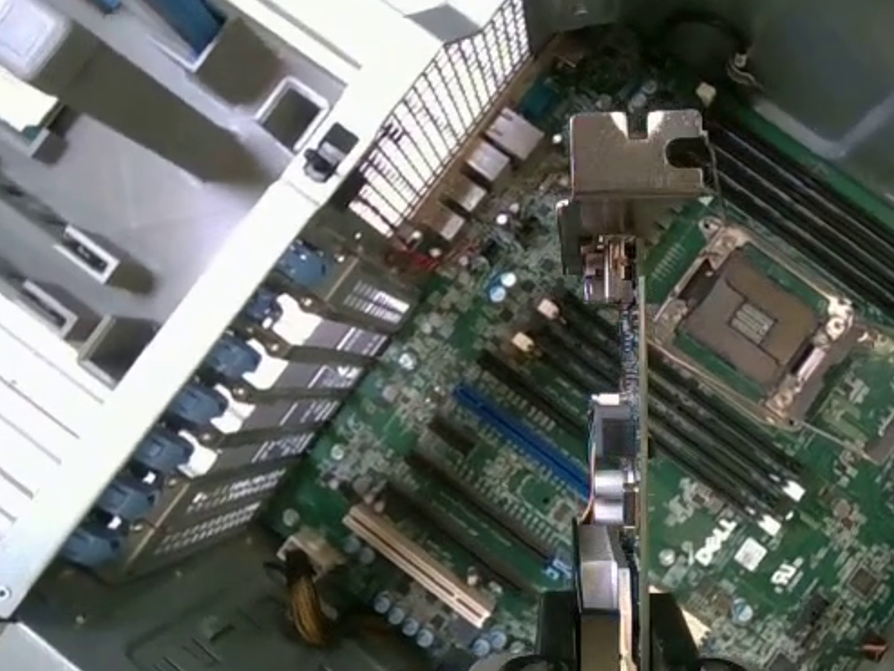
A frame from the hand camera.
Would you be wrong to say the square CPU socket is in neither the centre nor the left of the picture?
no
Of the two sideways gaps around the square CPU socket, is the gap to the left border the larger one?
yes
